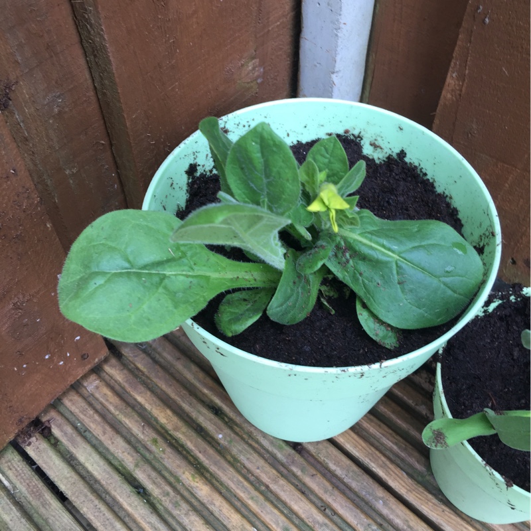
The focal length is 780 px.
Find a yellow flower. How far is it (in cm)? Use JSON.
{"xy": [329, 203], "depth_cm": 33.9}
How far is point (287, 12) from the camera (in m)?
0.491
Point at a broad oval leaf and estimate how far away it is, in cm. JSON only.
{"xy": [144, 277], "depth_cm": 37.4}
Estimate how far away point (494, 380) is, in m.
0.484
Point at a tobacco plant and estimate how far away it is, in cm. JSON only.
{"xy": [277, 243], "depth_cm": 37.7}
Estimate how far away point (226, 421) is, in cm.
52.7
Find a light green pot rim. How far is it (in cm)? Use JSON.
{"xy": [394, 360], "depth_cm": 38.1}
